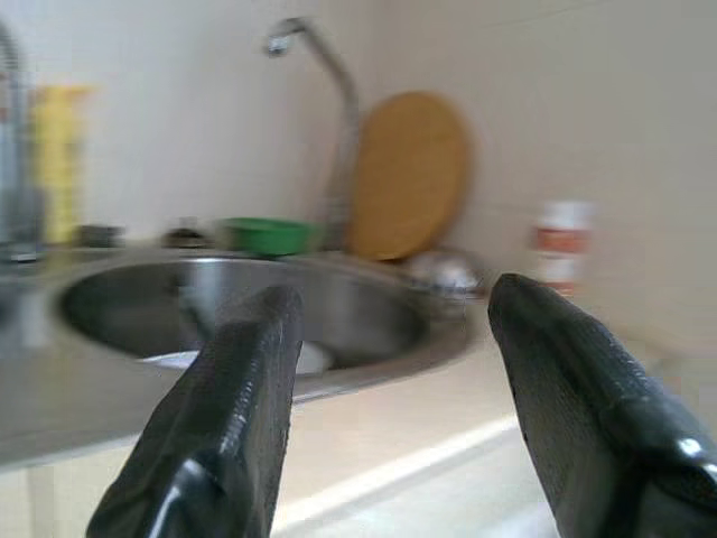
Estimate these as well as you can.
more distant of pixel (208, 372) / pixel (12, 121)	pixel (12, 121)
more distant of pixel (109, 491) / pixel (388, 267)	pixel (388, 267)
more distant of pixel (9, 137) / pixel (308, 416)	pixel (9, 137)
